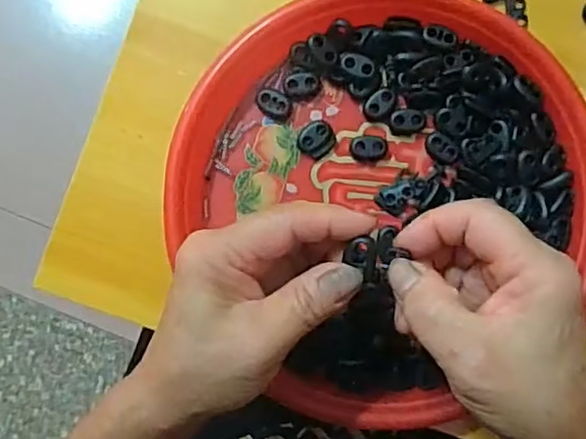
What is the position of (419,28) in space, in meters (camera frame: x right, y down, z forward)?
(0.072, -0.108, 0.351)

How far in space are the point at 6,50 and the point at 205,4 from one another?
69.4 cm

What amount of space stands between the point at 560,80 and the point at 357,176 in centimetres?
12.4

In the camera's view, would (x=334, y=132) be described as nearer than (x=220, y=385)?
No

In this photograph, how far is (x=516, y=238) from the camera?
0.244m

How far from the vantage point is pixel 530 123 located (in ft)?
1.139

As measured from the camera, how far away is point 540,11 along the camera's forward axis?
363 mm

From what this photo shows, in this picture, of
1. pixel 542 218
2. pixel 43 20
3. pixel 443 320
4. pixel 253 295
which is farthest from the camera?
pixel 43 20

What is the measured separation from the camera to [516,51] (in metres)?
0.347

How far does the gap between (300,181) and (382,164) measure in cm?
4.8

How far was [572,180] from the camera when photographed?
34.5cm

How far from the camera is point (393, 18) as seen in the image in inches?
13.78

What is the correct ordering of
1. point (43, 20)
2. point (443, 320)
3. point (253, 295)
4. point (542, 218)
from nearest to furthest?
point (443, 320)
point (253, 295)
point (542, 218)
point (43, 20)

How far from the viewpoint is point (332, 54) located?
0.350 m

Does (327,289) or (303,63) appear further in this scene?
(303,63)

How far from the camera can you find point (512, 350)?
0.232 m

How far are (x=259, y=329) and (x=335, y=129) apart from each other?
150mm

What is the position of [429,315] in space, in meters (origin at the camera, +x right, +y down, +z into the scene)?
(0.054, 0.037, 0.243)

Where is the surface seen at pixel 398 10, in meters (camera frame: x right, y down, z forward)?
(0.060, -0.118, 0.349)

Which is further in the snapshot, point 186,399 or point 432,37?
point 432,37

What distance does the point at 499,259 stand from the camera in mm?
248

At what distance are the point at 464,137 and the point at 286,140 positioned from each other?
0.335 feet

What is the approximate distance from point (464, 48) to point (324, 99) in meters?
0.085
